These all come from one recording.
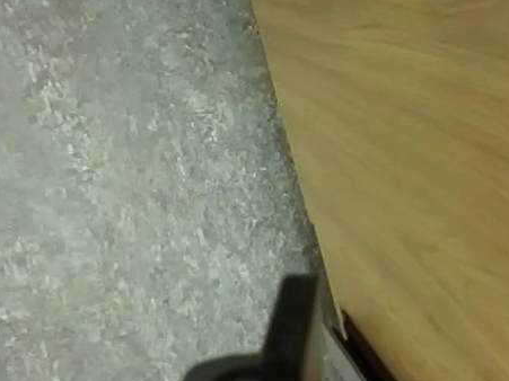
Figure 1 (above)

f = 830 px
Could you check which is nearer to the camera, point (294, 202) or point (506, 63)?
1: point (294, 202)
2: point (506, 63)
2: point (506, 63)
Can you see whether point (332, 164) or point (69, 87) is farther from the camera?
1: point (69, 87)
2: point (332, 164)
1: point (69, 87)
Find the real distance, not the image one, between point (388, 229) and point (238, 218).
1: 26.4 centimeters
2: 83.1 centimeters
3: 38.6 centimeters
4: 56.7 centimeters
3: 38.6 centimeters
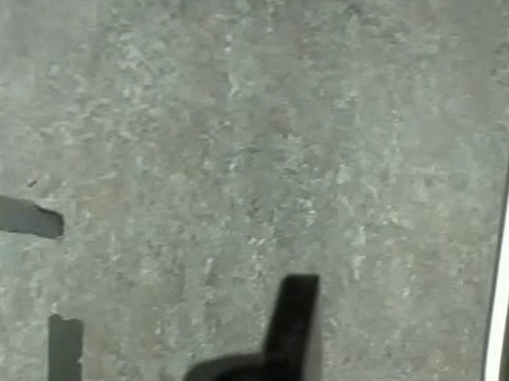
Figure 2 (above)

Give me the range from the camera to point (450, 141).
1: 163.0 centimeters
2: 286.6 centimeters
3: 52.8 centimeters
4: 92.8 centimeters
4: 92.8 centimeters
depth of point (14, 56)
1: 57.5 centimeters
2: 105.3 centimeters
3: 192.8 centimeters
2: 105.3 centimeters
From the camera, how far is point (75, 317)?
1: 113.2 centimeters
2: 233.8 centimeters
1: 113.2 centimeters
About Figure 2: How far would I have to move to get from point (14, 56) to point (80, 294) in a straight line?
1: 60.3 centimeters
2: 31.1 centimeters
2: 31.1 centimeters
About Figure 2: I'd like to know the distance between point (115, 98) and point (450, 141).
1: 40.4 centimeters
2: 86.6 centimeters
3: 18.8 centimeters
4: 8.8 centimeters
1: 40.4 centimeters
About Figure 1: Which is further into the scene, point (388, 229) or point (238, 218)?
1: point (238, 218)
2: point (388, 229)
1: point (238, 218)
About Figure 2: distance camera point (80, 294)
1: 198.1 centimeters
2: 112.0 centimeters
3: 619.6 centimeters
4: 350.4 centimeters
2: 112.0 centimeters
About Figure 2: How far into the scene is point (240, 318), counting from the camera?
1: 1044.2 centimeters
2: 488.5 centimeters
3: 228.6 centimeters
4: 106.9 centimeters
4: 106.9 centimeters
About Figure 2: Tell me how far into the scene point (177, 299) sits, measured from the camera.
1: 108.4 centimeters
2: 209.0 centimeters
1: 108.4 centimeters
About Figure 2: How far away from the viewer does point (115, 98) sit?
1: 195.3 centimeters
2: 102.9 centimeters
2: 102.9 centimeters
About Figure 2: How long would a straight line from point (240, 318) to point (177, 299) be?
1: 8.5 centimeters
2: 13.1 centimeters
1: 8.5 centimeters
